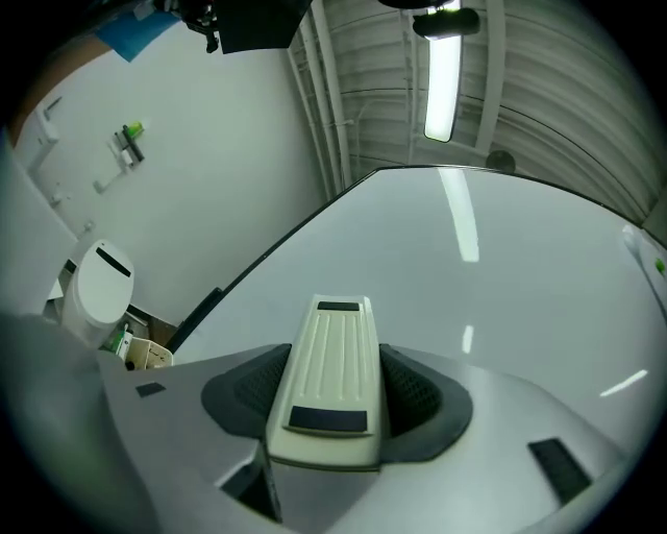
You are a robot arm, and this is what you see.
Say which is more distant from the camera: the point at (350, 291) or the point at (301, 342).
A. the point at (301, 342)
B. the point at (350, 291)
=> B.
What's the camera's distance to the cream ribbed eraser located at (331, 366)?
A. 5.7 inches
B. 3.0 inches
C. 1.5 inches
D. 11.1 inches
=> B.
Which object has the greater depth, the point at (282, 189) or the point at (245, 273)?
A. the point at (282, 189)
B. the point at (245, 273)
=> A.
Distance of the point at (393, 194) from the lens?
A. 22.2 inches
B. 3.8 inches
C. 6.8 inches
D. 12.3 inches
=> D.
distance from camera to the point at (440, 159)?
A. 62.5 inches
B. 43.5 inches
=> B.
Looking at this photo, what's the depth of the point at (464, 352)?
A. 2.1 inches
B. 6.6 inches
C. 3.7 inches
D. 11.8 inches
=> C.
